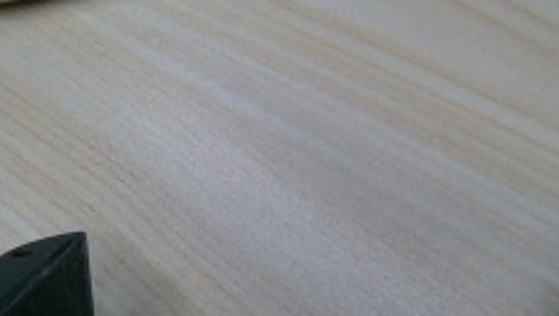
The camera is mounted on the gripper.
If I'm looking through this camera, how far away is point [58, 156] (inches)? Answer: 4.7 inches
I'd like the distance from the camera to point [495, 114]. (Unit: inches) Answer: 4.8 inches
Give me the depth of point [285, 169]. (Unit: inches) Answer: 4.5 inches
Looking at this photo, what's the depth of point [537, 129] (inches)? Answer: 4.7 inches
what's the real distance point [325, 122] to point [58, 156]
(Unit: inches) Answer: 2.3 inches
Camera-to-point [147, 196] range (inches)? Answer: 4.4 inches
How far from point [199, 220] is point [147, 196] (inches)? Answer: 0.5 inches
